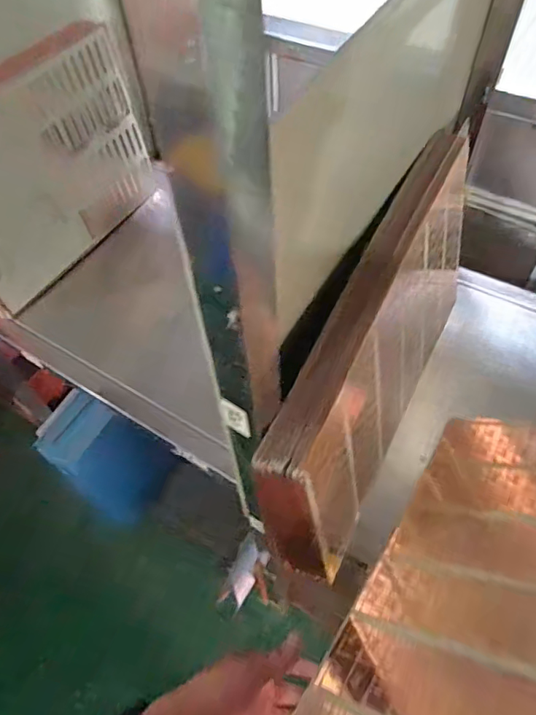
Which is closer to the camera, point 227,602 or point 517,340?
point 517,340

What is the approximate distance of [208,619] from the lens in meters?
1.339

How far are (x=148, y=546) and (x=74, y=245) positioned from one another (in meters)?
0.815

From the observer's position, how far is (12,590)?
1313 millimetres

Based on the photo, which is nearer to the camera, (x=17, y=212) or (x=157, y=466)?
(x=17, y=212)

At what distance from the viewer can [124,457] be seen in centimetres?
126.7

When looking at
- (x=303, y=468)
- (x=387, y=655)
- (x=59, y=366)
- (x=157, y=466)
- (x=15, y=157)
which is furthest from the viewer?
(x=157, y=466)

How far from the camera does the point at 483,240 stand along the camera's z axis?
0.995 meters

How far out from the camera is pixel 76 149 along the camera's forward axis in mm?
898

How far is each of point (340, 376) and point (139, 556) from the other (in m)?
1.104

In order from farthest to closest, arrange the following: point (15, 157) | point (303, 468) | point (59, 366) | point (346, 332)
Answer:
point (59, 366) → point (15, 157) → point (346, 332) → point (303, 468)

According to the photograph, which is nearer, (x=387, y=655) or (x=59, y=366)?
(x=387, y=655)

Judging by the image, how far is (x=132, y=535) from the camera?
1328 mm

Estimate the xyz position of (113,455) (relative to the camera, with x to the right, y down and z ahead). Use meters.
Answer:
(-0.389, 0.246, 1.249)

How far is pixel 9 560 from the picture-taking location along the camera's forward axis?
4.366 feet

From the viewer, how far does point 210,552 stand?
136.0cm

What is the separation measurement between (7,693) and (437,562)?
1.111m

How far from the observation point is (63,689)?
4.056 feet

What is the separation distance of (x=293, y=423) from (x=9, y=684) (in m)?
1.277

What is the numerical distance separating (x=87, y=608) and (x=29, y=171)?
1091 mm

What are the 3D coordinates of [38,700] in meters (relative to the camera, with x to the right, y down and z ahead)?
(-0.560, 0.835, 1.215)

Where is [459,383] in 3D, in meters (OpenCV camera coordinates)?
(0.314, 0.043, 0.836)

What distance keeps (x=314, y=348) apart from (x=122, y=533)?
107.1cm
